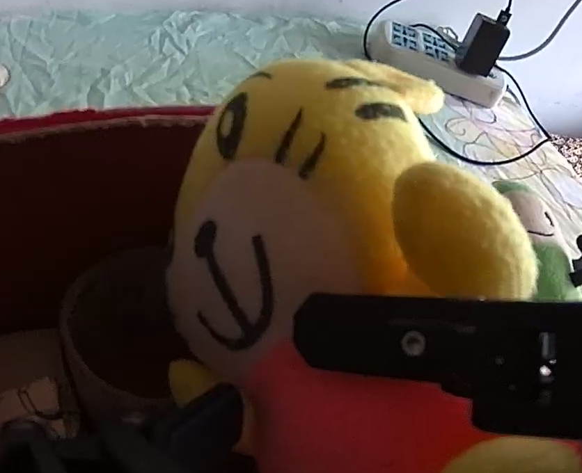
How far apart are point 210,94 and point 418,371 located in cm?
39.6

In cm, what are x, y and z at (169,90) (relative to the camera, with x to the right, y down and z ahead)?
(-11.1, -12.8, 44.0)

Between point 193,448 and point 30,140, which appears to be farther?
point 30,140

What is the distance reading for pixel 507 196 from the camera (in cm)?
31.2

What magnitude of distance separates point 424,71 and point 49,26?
0.42 meters

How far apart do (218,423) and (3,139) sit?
0.424ft

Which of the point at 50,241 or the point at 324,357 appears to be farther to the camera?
the point at 50,241

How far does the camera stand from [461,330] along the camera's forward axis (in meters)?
0.09

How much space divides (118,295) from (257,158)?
0.406 feet

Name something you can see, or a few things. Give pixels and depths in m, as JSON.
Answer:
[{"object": "dark cup", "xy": [112, 332], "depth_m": 0.236}, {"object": "yellow tiger plush", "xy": [321, 220], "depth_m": 0.130}]

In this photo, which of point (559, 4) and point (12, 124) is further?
point (559, 4)

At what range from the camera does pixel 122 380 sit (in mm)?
232

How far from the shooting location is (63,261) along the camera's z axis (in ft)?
0.71

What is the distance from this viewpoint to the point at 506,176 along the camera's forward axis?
19.03 inches

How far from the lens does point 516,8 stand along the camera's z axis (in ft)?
2.31

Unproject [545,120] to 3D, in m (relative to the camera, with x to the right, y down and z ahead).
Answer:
(0.496, -0.240, 0.926)

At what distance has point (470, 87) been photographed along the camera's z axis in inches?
22.13

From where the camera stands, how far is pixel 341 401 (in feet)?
0.38
